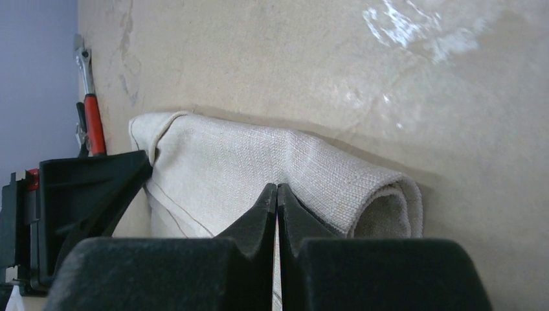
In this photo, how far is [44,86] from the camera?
21.79 inches

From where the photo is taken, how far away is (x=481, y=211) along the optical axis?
92 mm

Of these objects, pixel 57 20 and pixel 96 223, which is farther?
pixel 57 20

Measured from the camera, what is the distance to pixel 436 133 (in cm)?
10.0

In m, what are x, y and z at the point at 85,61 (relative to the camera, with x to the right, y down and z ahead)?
(-0.318, -0.162, 0.454)

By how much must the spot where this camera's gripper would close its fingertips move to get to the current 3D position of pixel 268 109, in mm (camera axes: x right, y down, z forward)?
(-5, -44, 13)

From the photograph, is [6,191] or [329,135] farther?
[6,191]

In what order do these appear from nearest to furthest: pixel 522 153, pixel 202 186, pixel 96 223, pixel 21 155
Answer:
1. pixel 522 153
2. pixel 202 186
3. pixel 96 223
4. pixel 21 155

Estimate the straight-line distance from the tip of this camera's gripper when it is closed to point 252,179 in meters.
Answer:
0.021

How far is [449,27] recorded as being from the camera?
0.310 feet

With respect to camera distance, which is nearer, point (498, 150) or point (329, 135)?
point (498, 150)

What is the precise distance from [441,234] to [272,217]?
6.2 cm

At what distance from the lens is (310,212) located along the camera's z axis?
12.4 cm

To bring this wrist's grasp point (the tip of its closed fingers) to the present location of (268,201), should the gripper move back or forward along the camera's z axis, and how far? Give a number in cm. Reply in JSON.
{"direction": "back", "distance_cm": 3.7}

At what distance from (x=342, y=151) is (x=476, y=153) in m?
0.050

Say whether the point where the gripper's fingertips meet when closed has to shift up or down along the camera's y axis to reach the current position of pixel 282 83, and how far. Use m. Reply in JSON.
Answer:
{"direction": "up", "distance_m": 0.057}

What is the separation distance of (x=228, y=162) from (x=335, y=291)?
0.496 ft

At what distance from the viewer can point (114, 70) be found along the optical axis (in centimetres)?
37.0

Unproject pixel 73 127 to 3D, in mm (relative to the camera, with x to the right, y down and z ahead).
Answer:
(-456, -73, 614)

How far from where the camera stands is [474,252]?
0.094 metres

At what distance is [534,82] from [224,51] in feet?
0.538

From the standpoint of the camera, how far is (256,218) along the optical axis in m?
0.095

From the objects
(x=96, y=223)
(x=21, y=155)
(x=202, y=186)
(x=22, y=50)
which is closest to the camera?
(x=202, y=186)

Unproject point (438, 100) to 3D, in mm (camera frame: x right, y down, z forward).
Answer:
(56, -21, 99)

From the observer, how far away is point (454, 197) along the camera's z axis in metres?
0.098

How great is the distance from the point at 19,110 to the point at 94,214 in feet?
1.638
